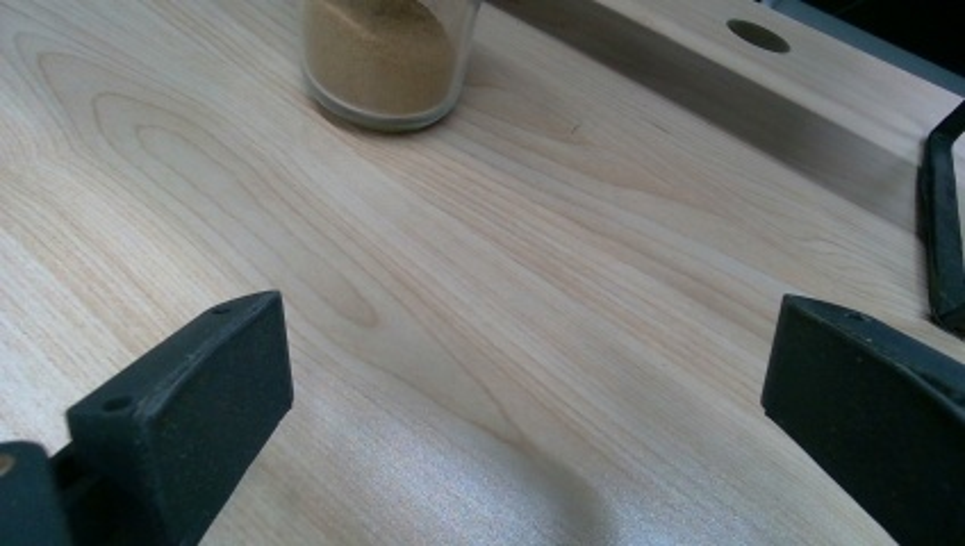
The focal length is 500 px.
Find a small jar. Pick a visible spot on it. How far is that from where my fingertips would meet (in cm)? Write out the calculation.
Where the fingertips would meet: at (520, 301), depth ≈ 11.2 cm
Small jar: at (388, 58), depth ≈ 9.9 cm
Forward = object depth - fingertip depth = 9.9 - 11.2 = -1.3 cm
Right of the fingertips ≈ -2.8 cm
Down from the fingertips ≈ -5.0 cm
Total distance = sqrt(forward^2 + right^2 + down^2) = sqrt((-1.3)^2 + (-2.8)^2 + (-5.0)^2) = 5.9 cm
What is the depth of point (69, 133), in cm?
9.1
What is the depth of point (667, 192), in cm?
12.6
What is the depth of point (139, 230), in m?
0.081
